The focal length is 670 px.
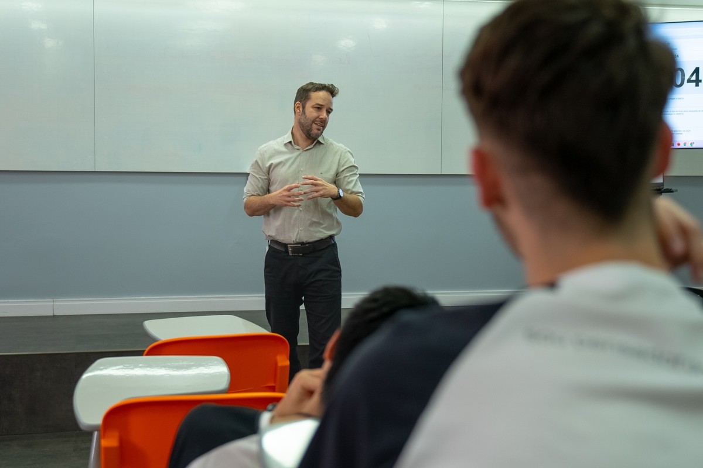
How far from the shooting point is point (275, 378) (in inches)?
95.0

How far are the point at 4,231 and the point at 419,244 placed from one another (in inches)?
129

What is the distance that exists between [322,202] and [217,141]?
1.81 metres

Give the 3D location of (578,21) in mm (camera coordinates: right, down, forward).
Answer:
(188, -176, 552)

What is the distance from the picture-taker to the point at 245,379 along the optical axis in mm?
2396

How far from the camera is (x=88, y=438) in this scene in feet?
11.9

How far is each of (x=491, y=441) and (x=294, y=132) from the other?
3424mm

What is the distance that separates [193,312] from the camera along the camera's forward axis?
5289mm

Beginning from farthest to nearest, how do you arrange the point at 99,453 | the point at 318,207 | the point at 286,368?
the point at 318,207, the point at 286,368, the point at 99,453

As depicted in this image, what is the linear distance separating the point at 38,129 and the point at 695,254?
5042 millimetres

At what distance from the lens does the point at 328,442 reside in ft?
1.91

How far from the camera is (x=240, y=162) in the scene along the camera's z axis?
5273mm

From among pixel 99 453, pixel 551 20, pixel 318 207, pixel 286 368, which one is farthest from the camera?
pixel 318 207

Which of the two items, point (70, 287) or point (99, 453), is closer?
point (99, 453)

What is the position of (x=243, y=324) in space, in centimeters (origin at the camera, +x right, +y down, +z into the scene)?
(-48, 40, 297)

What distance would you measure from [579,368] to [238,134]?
16.3ft

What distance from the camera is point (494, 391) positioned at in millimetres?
504

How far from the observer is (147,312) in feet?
17.2

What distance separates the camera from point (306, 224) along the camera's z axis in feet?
12.1

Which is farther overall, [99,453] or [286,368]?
[286,368]

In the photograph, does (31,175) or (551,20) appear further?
(31,175)

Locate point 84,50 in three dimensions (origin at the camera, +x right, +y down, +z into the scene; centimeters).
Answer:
(-199, -137, 496)

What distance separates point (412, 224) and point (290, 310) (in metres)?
2.15
